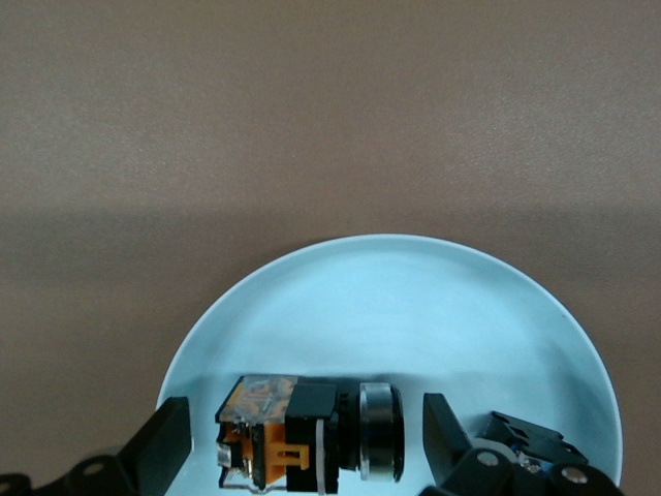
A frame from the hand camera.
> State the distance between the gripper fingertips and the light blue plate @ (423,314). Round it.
Looks like 6 cm.
